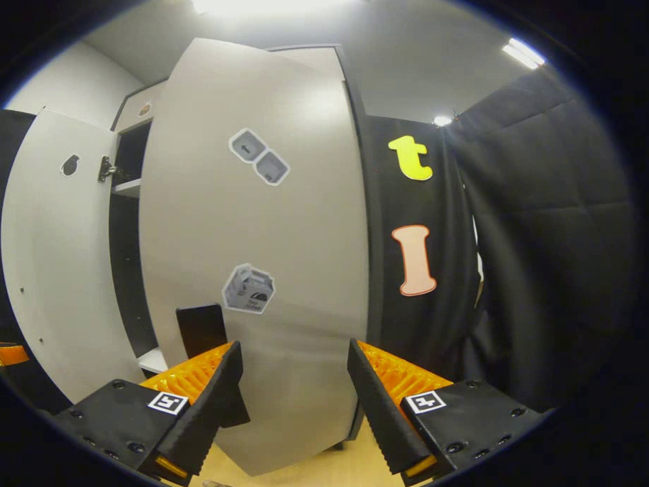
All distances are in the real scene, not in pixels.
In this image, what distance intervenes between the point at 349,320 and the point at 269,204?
0.198 meters

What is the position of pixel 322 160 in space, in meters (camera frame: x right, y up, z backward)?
(0.000, 0.120, -0.270)

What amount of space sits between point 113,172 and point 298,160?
461 millimetres

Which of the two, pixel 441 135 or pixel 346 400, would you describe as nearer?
pixel 346 400

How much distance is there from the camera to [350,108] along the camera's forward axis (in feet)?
0.909

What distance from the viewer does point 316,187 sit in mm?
269

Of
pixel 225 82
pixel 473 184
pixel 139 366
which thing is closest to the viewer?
pixel 225 82

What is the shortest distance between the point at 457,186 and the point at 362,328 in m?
1.016

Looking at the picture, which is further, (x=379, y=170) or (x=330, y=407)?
(x=379, y=170)

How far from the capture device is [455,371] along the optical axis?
821 mm

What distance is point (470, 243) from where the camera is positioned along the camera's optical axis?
2.946ft

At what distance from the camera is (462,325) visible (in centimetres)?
86.7

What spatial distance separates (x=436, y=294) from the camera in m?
0.888

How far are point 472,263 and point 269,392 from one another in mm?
1003

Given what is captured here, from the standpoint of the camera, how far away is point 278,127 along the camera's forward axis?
26.5cm

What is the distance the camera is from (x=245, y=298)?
262 mm

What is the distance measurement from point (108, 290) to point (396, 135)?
1300mm

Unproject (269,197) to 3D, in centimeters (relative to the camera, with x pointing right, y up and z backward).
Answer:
(-6.7, 6.5, -26.4)

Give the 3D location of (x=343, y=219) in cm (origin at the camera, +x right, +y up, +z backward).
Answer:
(2.4, 3.3, -27.4)

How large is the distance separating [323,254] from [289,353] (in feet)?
0.533

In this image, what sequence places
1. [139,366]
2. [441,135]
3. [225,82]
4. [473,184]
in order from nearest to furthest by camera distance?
[225,82] < [139,366] < [473,184] < [441,135]

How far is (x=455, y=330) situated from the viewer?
865 millimetres

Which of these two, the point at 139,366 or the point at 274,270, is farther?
the point at 139,366
